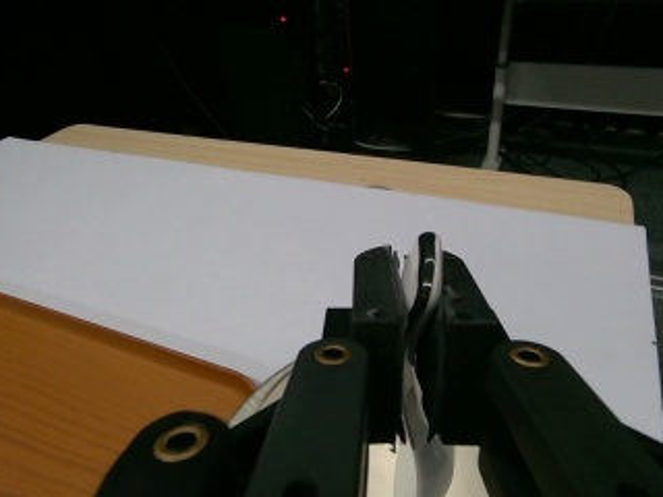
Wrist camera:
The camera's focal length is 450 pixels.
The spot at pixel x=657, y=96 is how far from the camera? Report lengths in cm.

~134.7 cm

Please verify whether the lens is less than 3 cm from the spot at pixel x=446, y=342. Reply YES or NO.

NO

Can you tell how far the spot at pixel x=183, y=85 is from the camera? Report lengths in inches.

~60.6 in

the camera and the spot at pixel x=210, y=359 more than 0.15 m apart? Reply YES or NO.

YES

